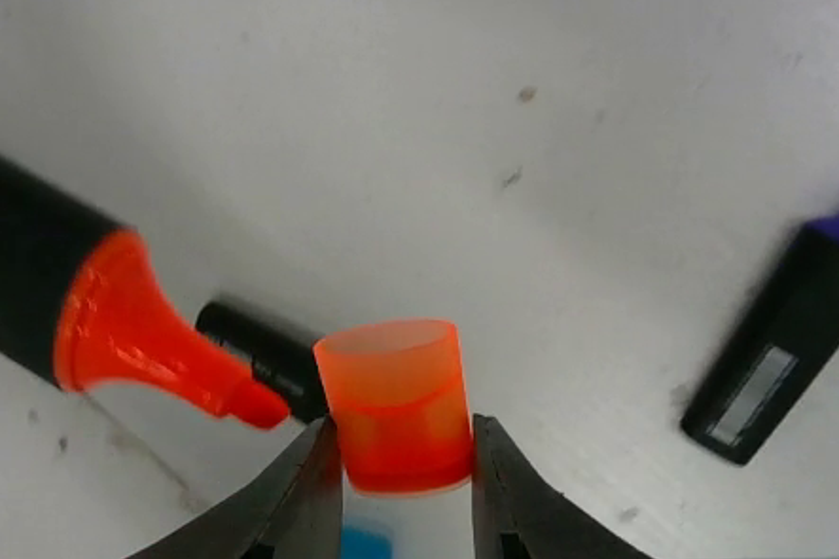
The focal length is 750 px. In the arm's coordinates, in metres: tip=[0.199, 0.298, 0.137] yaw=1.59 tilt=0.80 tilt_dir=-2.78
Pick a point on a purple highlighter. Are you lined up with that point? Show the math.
Purple highlighter: pixel (838, 264)
Spot straight below the gripper: (409, 433)
Error right in the image ≈ 0.090 m
Error up in the image ≈ 0.029 m
Image right, in the arm's axes = (cos(yaw), sin(yaw)) = (cos(1.59), sin(1.59)) = (-0.019, 1.000)
Image up, in the arm's axes = (-sin(yaw), cos(yaw)) = (-1.000, -0.019)
Move = error right · image right + error up · image up = 0.090 · (-0.019, 1.000) + 0.029 · (-1.000, -0.019) = (-0.031, 0.089) m
New position = tip + move = (0.199, 0.298) + (-0.031, 0.089) = (0.168, 0.387) m
Length of the move = √((-0.031)² + 0.089²) = 0.094 m
Lined up (within 0.02 m)? 0.094 ≥ 0.02, so no
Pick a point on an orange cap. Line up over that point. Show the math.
Orange cap: pixel (391, 374)
Spot straight below the gripper: (409, 433)
Error right in the image ≈ 0.003 m
Error up in the image ≈ 0.015 m
Image right, in the arm's axes = (cos(yaw), sin(yaw)) = (cos(1.59), sin(1.59)) = (-0.019, 1.000)
Image up, in the arm's axes = (-sin(yaw), cos(yaw)) = (-1.000, -0.019)
Move = error right · image right + error up · image up = 0.003 · (-0.019, 1.000) + 0.015 · (-1.000, -0.019) = (-0.015, 0.003) m
New position = tip + move = (0.199, 0.298) + (-0.015, 0.003) = (0.184, 0.301) m
Length of the move = √((-0.015)² + 0.003²) = 0.015 m
Lined up before moving (within 0.02 m)? 0.015 < 0.02, so yes
